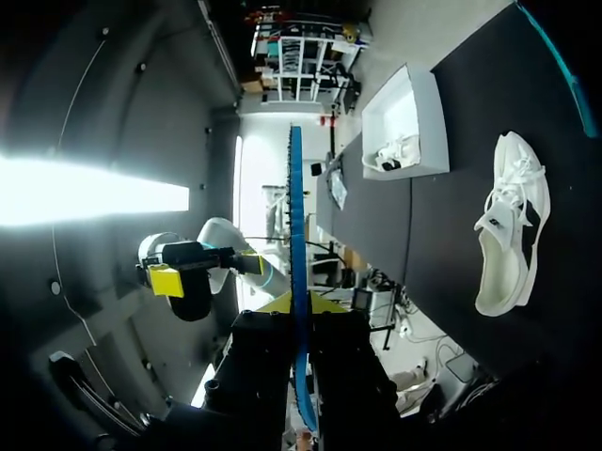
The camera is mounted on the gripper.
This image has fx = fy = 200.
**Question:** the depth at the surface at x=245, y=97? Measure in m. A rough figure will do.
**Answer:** Approximately 4.40 m.

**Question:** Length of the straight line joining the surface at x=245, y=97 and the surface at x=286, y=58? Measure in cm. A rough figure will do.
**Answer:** Roughly 217 cm.

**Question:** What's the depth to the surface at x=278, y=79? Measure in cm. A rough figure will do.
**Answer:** Looks like 340 cm.

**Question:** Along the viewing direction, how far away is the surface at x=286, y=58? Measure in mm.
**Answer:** The surface at x=286, y=58 sits about 2667 mm away.

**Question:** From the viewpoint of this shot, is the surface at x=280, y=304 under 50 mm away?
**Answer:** no

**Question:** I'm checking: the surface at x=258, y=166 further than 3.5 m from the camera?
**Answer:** yes

